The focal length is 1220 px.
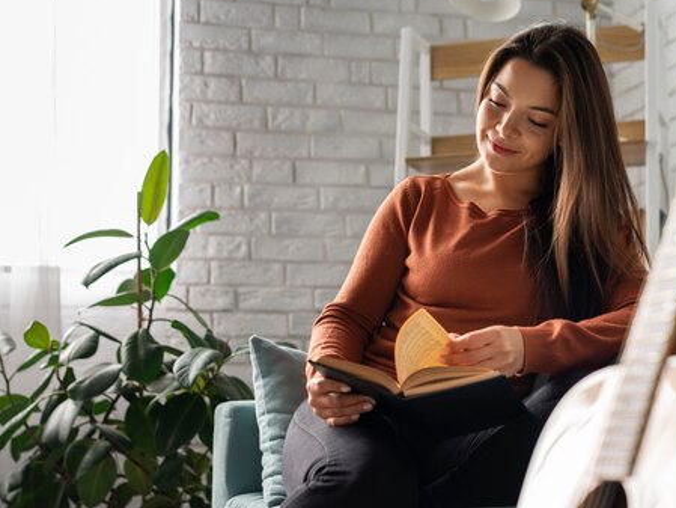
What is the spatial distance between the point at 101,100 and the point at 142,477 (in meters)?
1.20

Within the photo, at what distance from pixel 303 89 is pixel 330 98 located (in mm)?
88

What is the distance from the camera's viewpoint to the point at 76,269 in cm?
361

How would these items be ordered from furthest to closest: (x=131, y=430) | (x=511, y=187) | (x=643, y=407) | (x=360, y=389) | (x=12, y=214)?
(x=12, y=214), (x=131, y=430), (x=511, y=187), (x=360, y=389), (x=643, y=407)

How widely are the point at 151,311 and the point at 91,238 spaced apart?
1.44ft

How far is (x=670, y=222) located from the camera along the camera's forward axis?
36.3 inches

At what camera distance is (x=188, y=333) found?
125 inches

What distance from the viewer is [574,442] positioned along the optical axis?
102cm

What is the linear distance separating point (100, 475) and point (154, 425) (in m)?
0.17

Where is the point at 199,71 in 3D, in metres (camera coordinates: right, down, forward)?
(-0.42, -0.55, 3.70)

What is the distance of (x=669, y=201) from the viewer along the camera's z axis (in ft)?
11.6

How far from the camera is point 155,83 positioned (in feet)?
12.3

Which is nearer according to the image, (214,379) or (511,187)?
(511,187)

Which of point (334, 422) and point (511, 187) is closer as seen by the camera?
point (334, 422)

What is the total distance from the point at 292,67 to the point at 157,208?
30.2 inches

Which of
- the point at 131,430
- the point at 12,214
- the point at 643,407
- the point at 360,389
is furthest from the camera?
the point at 12,214

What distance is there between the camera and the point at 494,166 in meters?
2.02

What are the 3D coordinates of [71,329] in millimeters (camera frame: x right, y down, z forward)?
(-700, 198, 3238)

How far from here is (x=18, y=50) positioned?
359 cm

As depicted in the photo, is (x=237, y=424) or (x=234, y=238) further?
(x=234, y=238)

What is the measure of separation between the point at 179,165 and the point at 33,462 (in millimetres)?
1006

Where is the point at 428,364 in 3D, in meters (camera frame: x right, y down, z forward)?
(0.12, 0.15, 1.69)

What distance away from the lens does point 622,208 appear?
200 centimetres
